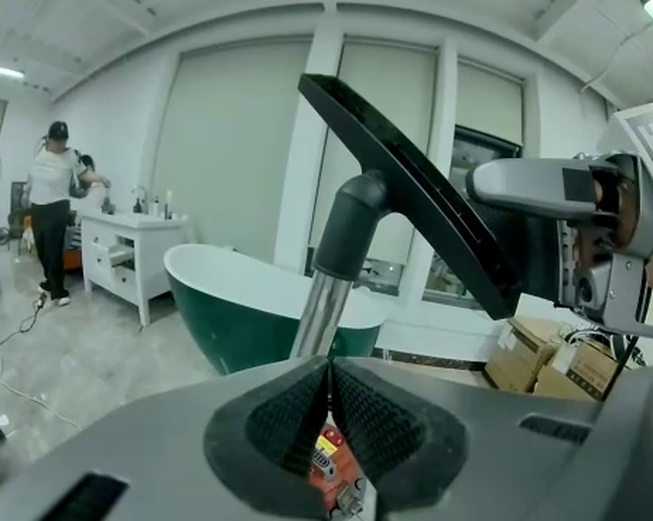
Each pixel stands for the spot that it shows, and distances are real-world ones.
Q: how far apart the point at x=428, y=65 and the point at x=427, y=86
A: 0.2 m
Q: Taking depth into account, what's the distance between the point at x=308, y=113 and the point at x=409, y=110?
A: 0.8 m
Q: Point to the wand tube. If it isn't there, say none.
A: x=322, y=309
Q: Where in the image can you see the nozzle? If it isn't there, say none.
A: x=412, y=198
